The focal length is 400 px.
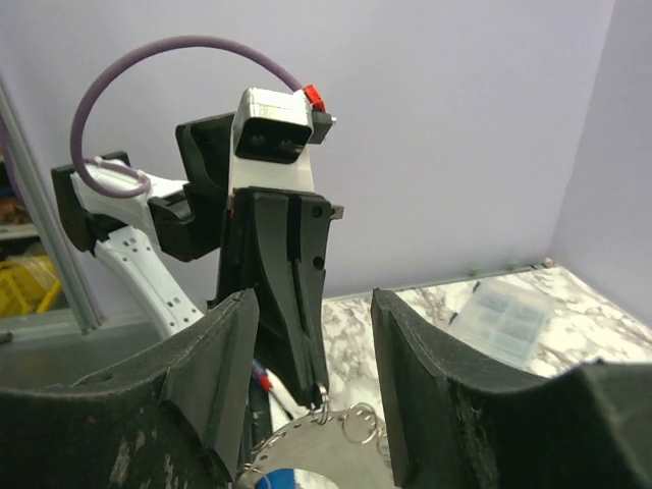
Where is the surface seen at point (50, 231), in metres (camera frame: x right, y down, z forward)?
(-0.473, -0.027, 0.671)

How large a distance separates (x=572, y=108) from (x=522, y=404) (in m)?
0.949

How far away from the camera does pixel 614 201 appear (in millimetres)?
789

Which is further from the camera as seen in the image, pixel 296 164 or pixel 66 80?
pixel 66 80

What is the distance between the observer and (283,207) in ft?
0.804

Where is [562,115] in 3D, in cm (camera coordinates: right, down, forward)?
(47.8, -27.0, 80.9)

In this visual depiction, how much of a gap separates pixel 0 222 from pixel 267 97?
2441 millimetres

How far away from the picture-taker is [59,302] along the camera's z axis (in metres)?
1.899

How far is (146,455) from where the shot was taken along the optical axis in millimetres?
61

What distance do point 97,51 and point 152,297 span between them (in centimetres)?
36.9

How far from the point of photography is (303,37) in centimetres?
62.8

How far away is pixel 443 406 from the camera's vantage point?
0.180ft

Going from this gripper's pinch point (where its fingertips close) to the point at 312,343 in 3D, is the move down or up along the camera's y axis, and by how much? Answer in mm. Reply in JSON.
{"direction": "down", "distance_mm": 34}

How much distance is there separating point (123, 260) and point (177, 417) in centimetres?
51.4

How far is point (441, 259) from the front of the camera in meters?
0.920

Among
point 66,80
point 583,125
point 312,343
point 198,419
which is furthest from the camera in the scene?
point 583,125

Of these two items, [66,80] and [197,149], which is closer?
[197,149]

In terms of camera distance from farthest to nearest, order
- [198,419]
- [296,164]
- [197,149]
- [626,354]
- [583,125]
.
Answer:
[583,125]
[626,354]
[197,149]
[296,164]
[198,419]

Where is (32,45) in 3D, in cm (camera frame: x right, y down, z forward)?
(-41.5, -28.2, 55.1)

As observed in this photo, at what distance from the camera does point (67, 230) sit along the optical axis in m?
0.536

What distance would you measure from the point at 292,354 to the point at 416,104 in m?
0.628

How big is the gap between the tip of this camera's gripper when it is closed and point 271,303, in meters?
0.091

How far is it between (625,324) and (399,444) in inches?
34.03

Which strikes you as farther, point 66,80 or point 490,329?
point 490,329

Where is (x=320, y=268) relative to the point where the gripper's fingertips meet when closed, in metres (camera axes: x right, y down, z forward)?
(0.000, -0.006, 0.103)

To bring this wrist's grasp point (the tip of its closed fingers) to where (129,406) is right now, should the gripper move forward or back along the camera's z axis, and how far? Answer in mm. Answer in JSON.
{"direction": "back", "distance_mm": 94}

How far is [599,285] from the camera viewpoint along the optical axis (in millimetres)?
853
